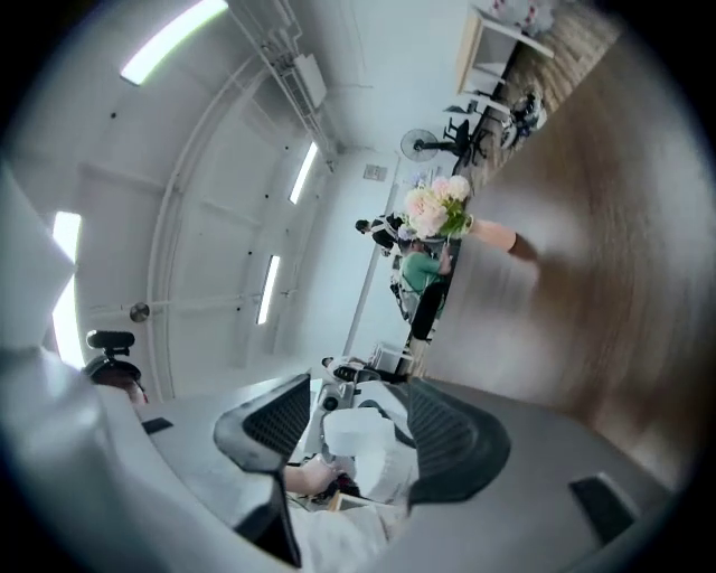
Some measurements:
The spot at (511, 283) and the spot at (286, 289): which one is nearer to the camera?

the spot at (511, 283)

Camera-to-spot at (361, 214) range?

around 11.7 feet

How far is the spot at (278, 320) from me, looking through this camera?

around 11.9 feet

Camera-to-spot at (339, 312) range?

around 12.3 feet

I need to know: is the spot at (329, 315) nearer the camera than the spot at (265, 191) is? Yes or no?

no

